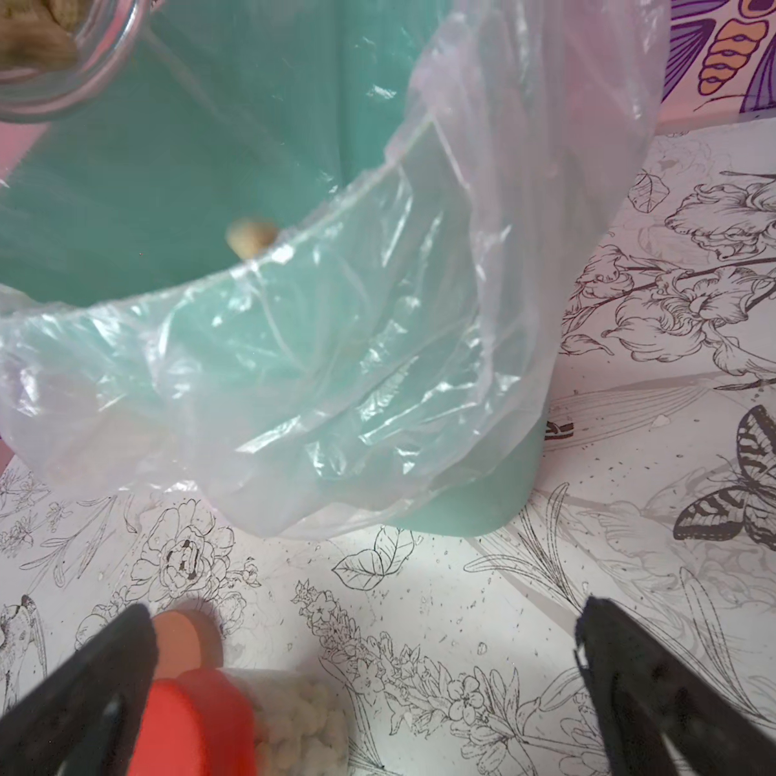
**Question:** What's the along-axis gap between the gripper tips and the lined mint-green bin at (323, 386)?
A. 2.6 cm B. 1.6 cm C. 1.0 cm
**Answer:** A

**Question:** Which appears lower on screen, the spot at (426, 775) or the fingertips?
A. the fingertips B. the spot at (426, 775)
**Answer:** B

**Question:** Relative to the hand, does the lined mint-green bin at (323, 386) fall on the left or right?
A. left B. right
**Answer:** A

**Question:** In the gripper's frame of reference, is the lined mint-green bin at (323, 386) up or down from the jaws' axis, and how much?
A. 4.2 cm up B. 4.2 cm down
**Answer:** A

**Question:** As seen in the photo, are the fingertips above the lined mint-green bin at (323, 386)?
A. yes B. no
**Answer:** B

